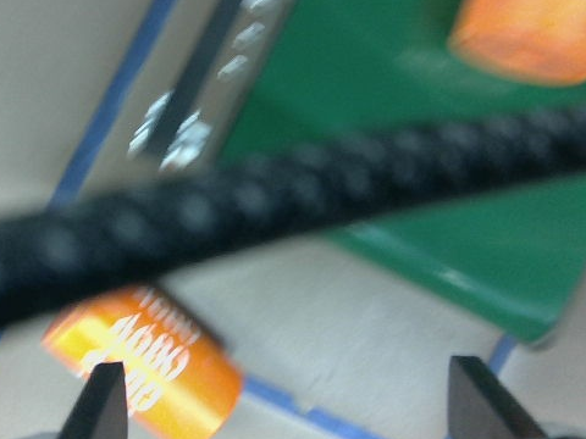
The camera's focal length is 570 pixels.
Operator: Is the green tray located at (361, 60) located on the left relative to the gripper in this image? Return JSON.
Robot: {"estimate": false}
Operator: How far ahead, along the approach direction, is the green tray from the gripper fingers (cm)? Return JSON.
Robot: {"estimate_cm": 6.1}
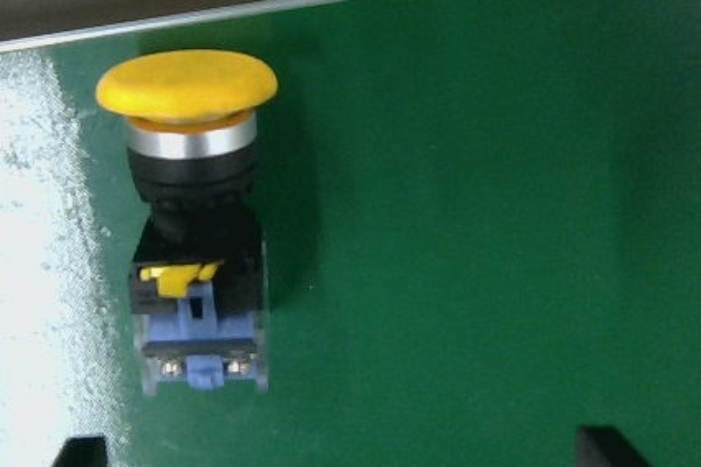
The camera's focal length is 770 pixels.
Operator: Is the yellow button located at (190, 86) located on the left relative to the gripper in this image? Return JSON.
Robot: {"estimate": true}
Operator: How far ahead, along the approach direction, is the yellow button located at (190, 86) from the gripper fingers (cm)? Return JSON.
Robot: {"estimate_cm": 1.0}
